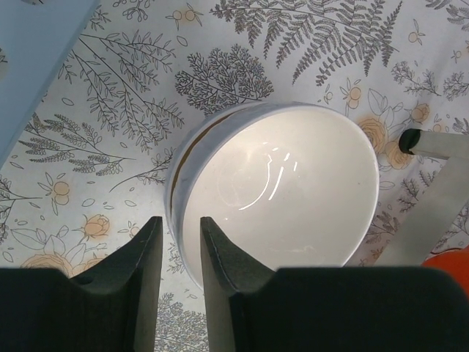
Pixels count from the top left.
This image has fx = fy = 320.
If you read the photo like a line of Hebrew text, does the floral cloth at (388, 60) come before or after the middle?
Before.

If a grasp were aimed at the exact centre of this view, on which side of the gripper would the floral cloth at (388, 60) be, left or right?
Right.

